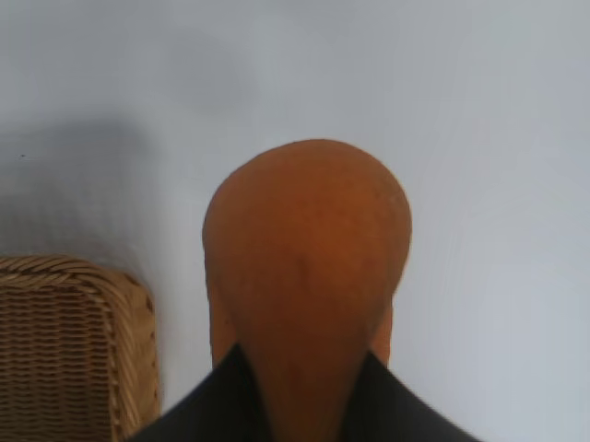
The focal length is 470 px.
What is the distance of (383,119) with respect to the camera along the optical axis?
30.1 centimetres

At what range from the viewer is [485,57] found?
0.968 ft

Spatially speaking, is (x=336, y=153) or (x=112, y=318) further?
(x=336, y=153)

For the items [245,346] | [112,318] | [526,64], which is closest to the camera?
[245,346]

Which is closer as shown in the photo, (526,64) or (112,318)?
(112,318)

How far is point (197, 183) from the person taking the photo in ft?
1.028

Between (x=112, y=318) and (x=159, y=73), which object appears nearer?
(x=112, y=318)

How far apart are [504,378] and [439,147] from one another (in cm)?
15.8

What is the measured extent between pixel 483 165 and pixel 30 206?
12.33 inches

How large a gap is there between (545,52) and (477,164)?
8.1 cm

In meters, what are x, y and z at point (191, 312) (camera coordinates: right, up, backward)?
(-0.080, -0.072, -0.323)

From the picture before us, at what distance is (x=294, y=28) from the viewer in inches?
11.94

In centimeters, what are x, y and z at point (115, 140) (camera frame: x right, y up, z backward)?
(-13.0, 4.9, -31.8)

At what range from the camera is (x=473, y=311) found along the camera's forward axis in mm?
305

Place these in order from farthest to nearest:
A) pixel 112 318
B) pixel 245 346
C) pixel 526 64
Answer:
pixel 526 64, pixel 112 318, pixel 245 346

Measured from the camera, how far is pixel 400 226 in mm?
304

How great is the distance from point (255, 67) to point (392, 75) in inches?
3.54

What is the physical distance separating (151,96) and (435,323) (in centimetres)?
24.6

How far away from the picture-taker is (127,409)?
0.238 m

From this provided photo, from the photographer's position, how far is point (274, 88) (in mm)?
307

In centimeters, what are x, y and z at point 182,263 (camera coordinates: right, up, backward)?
(-8.5, -3.7, -32.0)

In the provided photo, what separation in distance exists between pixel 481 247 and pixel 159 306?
224 mm

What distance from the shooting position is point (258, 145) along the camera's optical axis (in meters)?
0.309
